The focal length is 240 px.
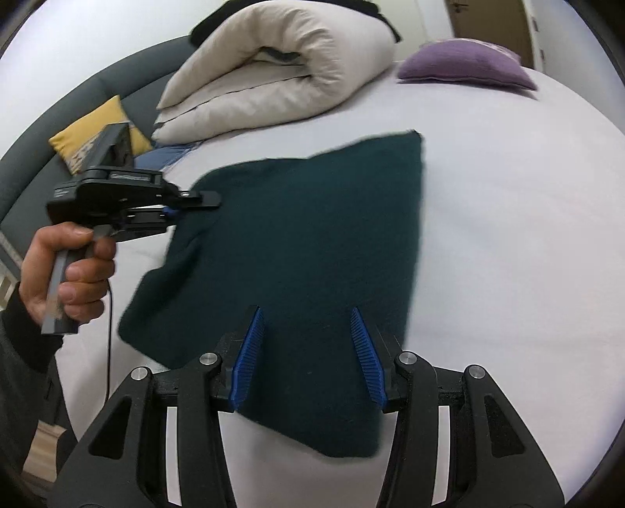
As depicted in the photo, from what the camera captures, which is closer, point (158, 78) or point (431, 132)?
point (431, 132)

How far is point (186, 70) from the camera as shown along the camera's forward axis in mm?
562

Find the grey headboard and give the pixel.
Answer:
(35, 156)

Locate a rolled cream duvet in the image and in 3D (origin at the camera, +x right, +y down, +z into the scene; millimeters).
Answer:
[281,70], at (-69, -473, 505)

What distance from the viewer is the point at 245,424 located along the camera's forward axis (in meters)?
0.14

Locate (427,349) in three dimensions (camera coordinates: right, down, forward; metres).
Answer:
(0.083, 0.068, 0.144)

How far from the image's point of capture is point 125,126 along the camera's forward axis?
0.19m

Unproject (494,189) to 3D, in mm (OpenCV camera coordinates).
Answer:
(204, -68, 202)

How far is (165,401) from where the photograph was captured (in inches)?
2.36

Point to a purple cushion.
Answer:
[465,62]

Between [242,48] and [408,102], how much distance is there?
17.56 inches

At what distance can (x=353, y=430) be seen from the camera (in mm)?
109

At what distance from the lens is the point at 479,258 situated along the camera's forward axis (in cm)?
16.7

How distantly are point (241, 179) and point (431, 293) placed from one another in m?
0.24

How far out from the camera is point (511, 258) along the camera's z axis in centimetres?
15.2

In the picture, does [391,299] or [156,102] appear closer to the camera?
[391,299]

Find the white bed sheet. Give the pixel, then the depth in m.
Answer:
(508,234), 0.166 m

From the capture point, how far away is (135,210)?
22.2 centimetres

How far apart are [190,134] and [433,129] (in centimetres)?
77.1

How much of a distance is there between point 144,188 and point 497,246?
32.1cm

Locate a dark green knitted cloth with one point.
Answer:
(305, 242)

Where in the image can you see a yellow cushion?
[98,125]

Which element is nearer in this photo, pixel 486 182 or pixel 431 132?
pixel 486 182
